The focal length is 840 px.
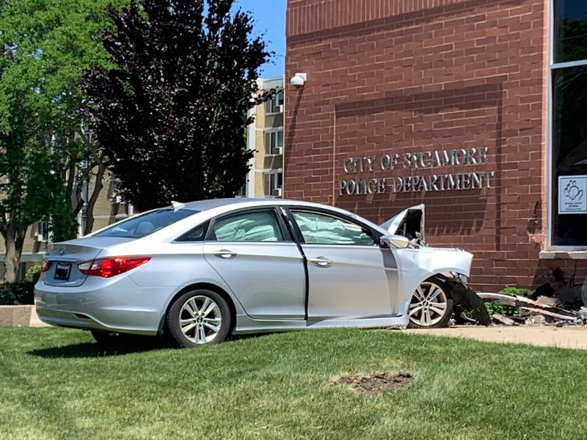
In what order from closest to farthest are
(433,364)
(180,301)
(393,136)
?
(433,364) < (180,301) < (393,136)

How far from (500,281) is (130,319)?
635 centimetres

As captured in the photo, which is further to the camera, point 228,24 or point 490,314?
point 228,24

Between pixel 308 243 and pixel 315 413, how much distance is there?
345 centimetres

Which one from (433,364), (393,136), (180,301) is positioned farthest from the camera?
(393,136)

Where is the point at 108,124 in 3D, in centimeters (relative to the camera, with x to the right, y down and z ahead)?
(-318, -165, 1442)

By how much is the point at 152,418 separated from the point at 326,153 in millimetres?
9418

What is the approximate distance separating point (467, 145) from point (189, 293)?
6249 mm

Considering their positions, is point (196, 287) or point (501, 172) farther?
point (501, 172)

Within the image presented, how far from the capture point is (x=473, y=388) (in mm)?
5562

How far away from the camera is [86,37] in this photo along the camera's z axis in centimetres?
2973

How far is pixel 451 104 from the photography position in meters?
12.8

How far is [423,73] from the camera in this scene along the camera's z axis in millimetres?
13141

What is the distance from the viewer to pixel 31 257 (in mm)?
63344

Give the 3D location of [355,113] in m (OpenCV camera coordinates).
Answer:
(1.03, -1.77, 13.88)

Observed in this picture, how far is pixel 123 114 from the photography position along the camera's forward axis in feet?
46.9

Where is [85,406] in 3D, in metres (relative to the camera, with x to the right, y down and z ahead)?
(-1.38, 1.24, 5.54)

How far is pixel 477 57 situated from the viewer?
1262 cm

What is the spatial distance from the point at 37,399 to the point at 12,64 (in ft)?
93.0

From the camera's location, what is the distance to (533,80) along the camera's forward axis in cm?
1205

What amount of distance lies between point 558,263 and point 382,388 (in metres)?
6.62

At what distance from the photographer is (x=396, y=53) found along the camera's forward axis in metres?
13.5
